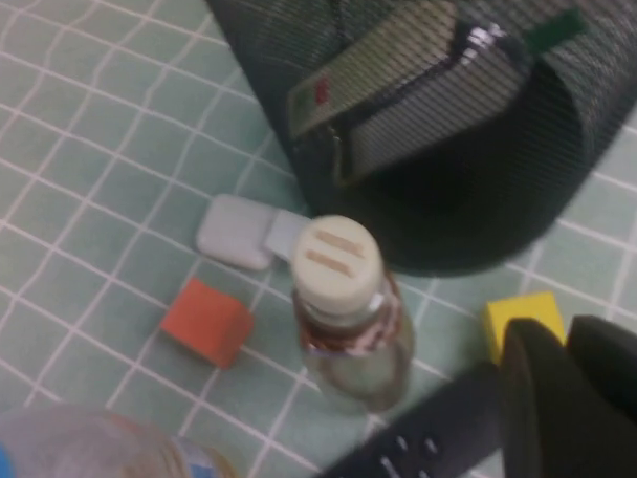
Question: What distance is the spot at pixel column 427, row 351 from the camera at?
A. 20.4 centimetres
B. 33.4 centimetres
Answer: B.

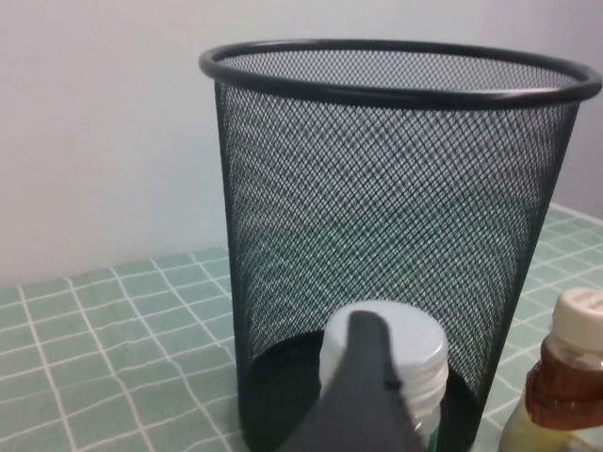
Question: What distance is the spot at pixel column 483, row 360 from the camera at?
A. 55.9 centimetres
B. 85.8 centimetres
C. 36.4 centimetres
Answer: C.

